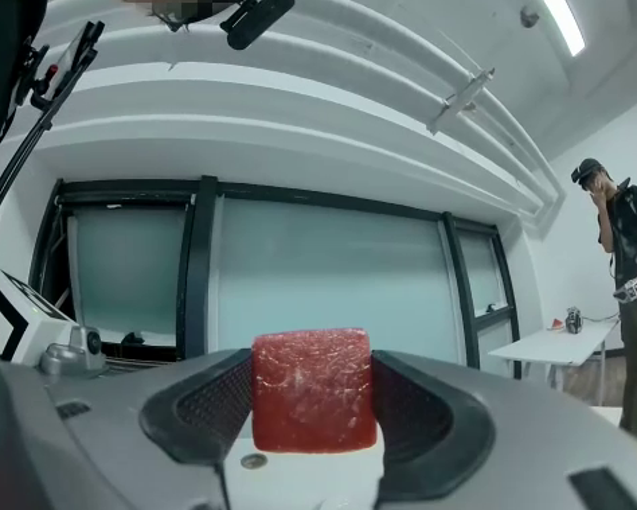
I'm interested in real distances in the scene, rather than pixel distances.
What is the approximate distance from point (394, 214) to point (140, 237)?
4.769ft

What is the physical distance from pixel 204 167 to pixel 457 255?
1662 millimetres

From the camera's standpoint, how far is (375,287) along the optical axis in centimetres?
112.2

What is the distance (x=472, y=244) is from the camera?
5.311 feet

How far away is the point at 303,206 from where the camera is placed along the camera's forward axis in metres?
1.09

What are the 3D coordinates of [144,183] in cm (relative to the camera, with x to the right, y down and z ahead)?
(-83.7, -34.6, 76.2)

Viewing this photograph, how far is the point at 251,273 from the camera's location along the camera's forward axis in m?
0.90

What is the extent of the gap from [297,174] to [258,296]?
1.968 ft

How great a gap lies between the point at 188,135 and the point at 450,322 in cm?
184.7

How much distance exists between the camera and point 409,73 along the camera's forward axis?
0.68m

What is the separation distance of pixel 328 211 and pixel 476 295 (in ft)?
4.71

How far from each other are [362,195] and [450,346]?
1200 millimetres

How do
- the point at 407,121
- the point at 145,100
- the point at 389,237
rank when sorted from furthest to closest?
the point at 389,237 > the point at 407,121 > the point at 145,100

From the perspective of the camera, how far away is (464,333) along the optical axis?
1.27 metres

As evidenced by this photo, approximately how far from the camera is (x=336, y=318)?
3.252 ft

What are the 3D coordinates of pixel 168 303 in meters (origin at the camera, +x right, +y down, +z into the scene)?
(-0.657, 0.216, 0.756)

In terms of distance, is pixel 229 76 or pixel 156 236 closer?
pixel 229 76

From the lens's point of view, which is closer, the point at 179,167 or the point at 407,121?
the point at 179,167

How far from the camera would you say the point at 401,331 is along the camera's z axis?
1.11 meters

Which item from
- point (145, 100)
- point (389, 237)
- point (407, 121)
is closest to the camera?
point (145, 100)

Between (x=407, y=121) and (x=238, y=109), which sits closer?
(x=238, y=109)

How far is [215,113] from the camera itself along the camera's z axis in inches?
28.55

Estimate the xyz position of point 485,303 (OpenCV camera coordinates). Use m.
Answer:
(1.478, 0.426, 1.505)
